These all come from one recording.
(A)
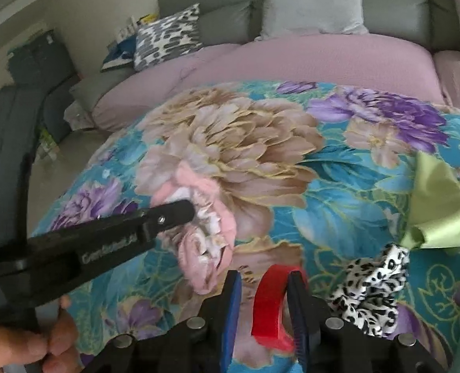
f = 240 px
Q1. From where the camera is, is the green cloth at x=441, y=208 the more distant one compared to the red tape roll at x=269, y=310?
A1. yes

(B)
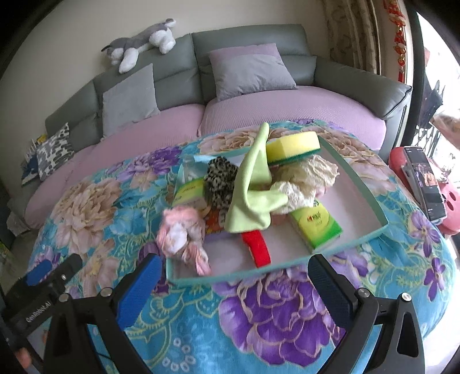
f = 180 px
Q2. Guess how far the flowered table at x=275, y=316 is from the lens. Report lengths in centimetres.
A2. It's about 15.9 centimeters away.

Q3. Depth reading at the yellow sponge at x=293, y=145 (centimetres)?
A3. The depth is 18.6 centimeters.

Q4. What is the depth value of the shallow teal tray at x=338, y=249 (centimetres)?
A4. It's 17.9 centimeters away.

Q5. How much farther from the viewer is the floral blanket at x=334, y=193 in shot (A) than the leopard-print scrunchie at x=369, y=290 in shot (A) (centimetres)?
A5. It's 8.6 centimeters deeper.

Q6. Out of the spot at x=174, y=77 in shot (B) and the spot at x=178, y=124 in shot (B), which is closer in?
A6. the spot at x=178, y=124 in shot (B)

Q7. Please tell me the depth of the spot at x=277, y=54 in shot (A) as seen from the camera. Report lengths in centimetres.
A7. That's 58.4 centimeters.

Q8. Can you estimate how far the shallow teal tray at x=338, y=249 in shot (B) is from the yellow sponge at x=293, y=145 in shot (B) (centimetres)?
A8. Just about 13.5 centimeters.

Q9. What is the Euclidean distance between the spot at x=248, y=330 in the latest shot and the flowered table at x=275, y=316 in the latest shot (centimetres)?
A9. It comes to 3.3 centimeters.

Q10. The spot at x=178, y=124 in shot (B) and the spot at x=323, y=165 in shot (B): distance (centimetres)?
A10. Around 61.1 centimeters.

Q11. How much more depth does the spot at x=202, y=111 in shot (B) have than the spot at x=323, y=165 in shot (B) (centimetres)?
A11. It's 62.7 centimeters deeper.

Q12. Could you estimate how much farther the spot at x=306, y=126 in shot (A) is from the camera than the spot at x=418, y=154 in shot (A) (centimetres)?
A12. 10.1 centimeters, approximately.

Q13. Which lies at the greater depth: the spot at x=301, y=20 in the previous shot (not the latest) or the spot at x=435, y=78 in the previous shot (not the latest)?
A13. My answer is the spot at x=301, y=20 in the previous shot (not the latest).

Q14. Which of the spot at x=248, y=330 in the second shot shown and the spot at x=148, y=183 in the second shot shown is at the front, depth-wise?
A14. Closer: the spot at x=248, y=330 in the second shot shown

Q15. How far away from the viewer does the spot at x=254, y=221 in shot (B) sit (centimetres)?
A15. The depth is 17.8 centimeters.

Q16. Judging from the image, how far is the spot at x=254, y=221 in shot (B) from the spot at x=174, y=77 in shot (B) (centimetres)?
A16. Approximately 109.2 centimeters.

